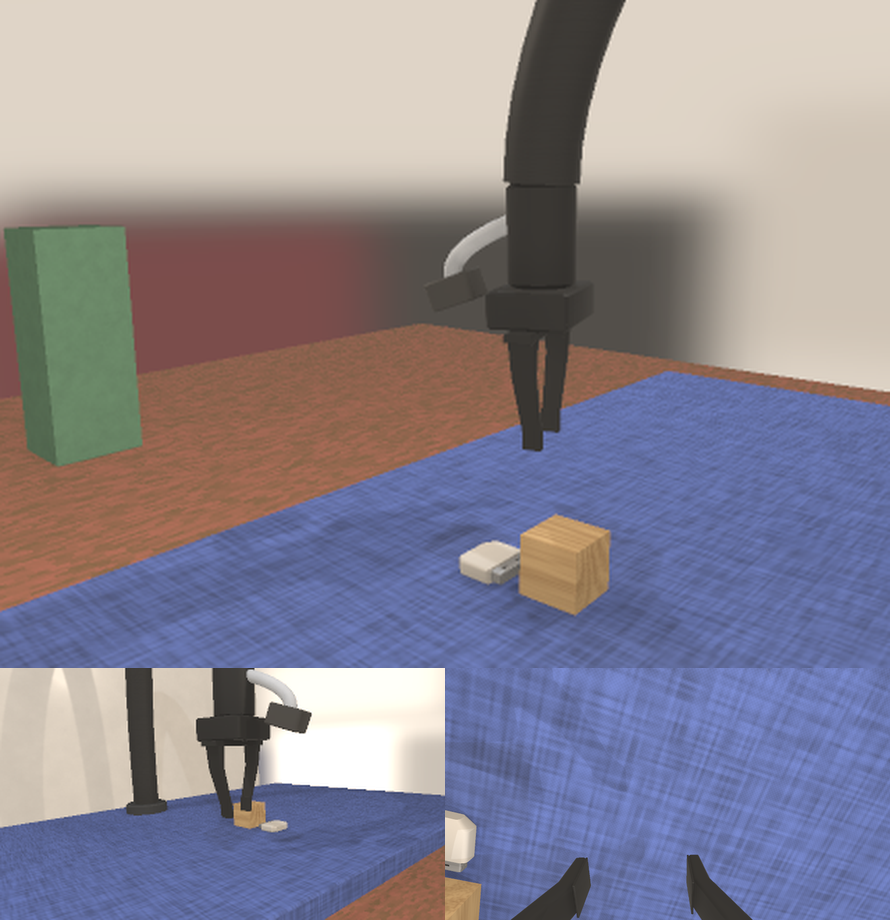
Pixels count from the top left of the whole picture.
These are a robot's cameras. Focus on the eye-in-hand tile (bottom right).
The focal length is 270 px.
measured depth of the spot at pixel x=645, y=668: 13.3 centimeters
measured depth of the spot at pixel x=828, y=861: 17.6 centimeters
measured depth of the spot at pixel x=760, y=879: 17.8 centimeters
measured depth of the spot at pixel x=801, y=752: 15.1 centimeters
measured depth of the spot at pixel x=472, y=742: 14.0 centimeters
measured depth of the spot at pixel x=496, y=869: 16.6 centimeters
